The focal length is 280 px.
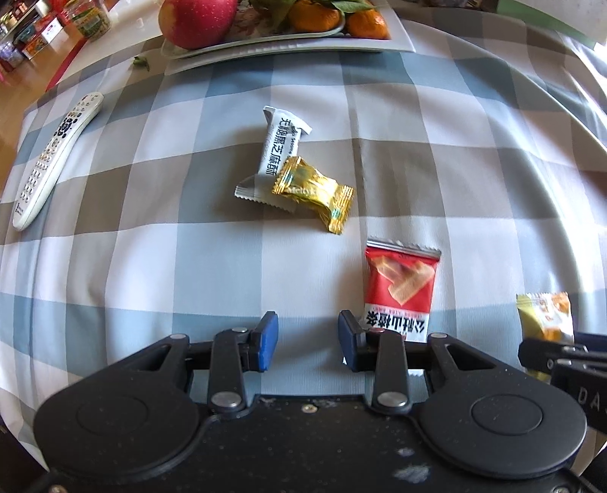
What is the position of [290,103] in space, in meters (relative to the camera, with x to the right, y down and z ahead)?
(-0.018, -0.123, 0.218)

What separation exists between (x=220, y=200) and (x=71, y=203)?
0.587 ft

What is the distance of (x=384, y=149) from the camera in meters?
0.202

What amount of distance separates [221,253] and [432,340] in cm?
14.4

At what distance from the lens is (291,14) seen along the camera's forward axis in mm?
194

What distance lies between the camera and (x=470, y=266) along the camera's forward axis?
0.577ft

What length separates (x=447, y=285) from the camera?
6.83 inches

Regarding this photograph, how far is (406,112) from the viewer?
0.211 metres

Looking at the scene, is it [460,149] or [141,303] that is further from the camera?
[460,149]

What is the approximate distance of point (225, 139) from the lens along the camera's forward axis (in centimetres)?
21.2

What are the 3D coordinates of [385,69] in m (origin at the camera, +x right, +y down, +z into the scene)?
(0.071, -0.171, 0.225)

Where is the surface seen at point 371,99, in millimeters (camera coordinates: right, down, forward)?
(52, -129, 216)

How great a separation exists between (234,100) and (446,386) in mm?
257

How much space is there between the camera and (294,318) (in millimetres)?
174

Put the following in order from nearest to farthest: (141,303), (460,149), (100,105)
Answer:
(141,303), (460,149), (100,105)

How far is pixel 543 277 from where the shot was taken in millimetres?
169

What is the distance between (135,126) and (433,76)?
11.88 inches

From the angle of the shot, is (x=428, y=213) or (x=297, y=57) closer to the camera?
(x=428, y=213)

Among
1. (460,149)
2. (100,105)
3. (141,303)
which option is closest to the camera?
(141,303)

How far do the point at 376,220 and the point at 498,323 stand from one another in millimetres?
117

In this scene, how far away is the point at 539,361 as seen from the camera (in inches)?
4.51

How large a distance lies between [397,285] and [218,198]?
0.450 ft
